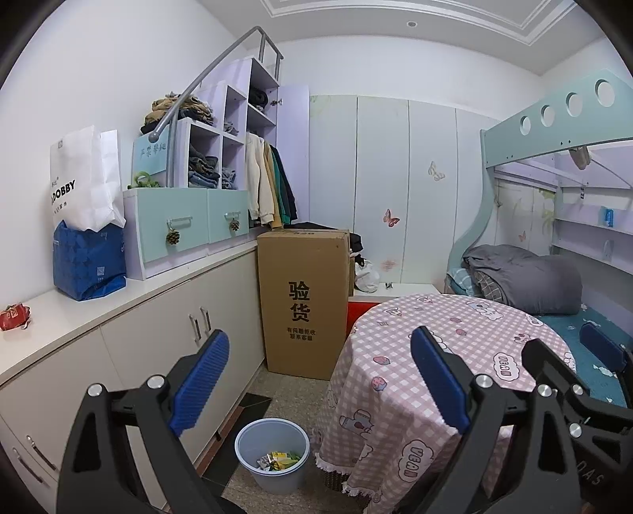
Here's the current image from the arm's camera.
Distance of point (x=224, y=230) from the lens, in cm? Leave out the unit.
108.1

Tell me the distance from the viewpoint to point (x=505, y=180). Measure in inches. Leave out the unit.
57.4

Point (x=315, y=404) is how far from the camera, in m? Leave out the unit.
1.112

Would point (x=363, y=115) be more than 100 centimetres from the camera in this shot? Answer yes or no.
yes

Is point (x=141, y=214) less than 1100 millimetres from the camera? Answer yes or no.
yes

